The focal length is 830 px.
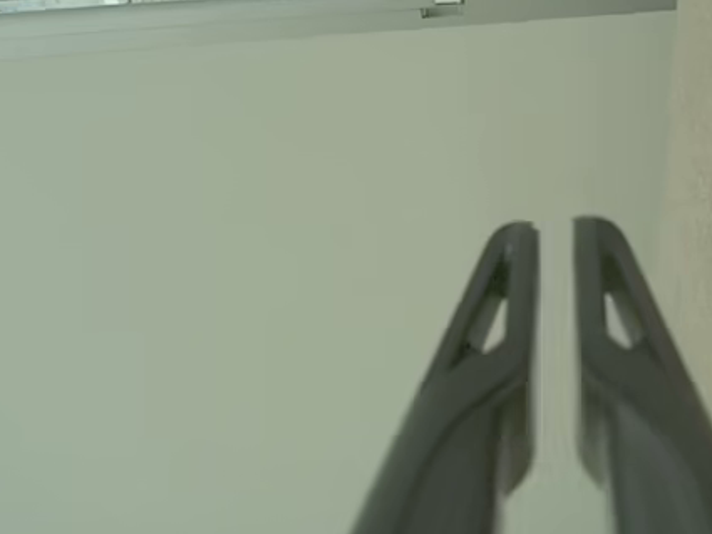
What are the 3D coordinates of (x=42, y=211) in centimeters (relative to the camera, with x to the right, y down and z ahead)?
(-27.7, -5.3, 81.0)

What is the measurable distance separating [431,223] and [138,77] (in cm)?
29.5

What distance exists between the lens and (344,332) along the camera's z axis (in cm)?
90.8

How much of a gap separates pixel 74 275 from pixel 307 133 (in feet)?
0.897

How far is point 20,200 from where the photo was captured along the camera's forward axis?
801mm

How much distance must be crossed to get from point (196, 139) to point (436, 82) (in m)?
0.216

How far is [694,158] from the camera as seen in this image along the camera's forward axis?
394 millimetres

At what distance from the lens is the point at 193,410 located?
0.978m

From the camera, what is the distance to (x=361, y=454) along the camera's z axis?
3.387 feet

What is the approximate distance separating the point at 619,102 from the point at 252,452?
0.590m

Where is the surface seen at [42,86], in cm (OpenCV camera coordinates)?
(-25.5, -15.2, 72.9)

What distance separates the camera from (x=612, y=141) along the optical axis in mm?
754

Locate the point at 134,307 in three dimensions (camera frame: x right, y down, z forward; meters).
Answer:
(-0.213, 0.037, 0.882)

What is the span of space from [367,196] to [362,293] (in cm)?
12.2

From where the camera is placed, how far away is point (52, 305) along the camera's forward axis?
34.71 inches

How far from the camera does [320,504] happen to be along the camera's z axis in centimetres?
108.9

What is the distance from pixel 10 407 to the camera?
3.182ft
